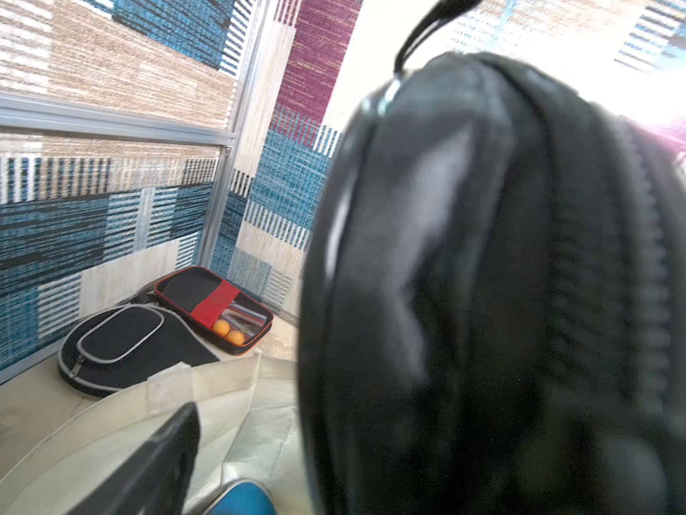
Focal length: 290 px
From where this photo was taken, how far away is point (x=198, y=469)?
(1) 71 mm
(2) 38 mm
(1)
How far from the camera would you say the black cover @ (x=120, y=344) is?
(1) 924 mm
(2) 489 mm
(2)
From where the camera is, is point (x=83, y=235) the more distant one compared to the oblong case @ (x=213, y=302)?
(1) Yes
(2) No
(2)
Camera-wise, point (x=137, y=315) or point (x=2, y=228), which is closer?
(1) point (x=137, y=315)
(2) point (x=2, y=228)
(2)
